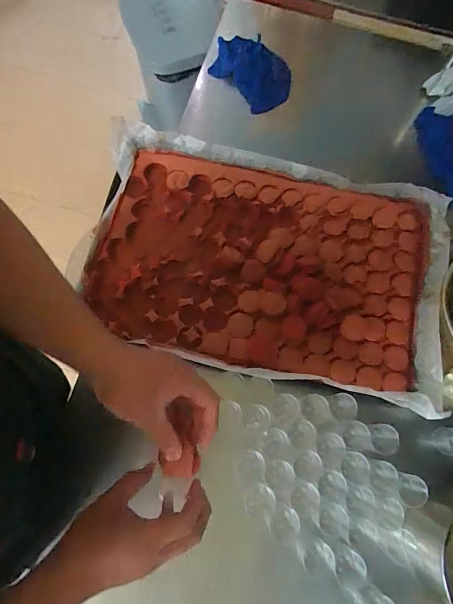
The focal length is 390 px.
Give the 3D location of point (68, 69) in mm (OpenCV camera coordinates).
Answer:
(-693, -1019, 1701)

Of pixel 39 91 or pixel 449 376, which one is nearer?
pixel 449 376

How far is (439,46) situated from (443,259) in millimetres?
557

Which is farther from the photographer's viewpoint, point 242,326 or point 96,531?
point 242,326

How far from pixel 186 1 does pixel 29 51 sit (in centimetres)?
87.5

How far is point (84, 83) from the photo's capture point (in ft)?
5.616

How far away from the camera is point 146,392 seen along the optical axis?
0.376 m

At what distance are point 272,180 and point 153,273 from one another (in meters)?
0.284

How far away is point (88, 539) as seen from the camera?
371 millimetres

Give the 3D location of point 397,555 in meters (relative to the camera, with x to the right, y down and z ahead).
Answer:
(0.258, 0.382, 0.586)

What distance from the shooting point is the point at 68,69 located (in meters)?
1.703

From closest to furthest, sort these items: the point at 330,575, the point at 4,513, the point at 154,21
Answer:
the point at 4,513
the point at 330,575
the point at 154,21

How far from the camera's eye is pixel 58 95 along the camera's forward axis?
1698 millimetres

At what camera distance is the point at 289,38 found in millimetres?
969

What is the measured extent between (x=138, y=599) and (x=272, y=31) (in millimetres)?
1193

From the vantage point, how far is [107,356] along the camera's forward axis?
375mm

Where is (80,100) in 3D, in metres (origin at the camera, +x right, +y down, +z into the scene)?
(-0.643, -0.885, 1.710)

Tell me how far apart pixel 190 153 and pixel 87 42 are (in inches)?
53.53

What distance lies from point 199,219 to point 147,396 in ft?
1.367

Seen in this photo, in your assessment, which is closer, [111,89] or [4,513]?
[4,513]

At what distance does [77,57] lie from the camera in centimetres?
169.1

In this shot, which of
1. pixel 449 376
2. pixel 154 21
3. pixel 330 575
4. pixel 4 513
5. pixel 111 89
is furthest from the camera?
pixel 111 89

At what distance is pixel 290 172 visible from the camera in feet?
2.410
